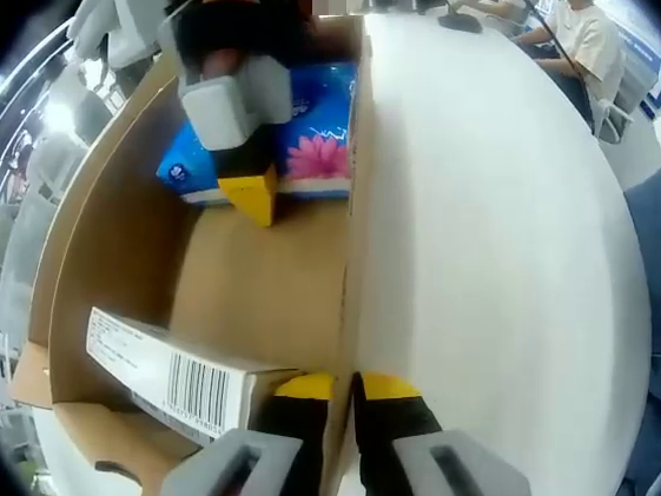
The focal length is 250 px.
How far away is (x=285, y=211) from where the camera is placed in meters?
0.168

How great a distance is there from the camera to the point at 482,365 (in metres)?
0.107

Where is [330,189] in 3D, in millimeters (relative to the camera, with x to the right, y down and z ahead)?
(0, -35, 144)

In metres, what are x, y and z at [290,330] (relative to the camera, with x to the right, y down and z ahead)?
(-0.023, 0.047, 0.136)

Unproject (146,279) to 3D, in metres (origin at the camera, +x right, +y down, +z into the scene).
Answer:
(-0.135, 0.020, 0.145)

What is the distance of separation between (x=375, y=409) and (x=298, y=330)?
0.071 metres

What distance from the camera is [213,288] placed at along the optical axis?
155 millimetres

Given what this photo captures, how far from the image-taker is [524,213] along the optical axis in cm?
13.7

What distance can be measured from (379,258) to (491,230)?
0.257 feet

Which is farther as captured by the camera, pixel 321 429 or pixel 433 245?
pixel 433 245

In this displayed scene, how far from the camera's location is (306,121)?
0.115 metres

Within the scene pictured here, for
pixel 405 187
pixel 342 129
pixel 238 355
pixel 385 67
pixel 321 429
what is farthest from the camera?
pixel 385 67

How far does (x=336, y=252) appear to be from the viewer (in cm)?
15.0

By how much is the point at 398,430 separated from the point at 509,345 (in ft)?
0.309

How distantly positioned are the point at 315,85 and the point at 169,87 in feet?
0.428

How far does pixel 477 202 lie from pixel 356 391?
0.462ft

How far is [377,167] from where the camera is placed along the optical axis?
173 mm

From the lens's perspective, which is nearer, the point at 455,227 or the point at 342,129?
the point at 342,129

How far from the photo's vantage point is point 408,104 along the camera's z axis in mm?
200

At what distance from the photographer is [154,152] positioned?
0.462 feet

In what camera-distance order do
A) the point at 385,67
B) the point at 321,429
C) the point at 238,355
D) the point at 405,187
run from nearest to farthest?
the point at 321,429, the point at 238,355, the point at 405,187, the point at 385,67

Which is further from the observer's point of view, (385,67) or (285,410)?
(385,67)

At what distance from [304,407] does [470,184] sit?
0.555 feet
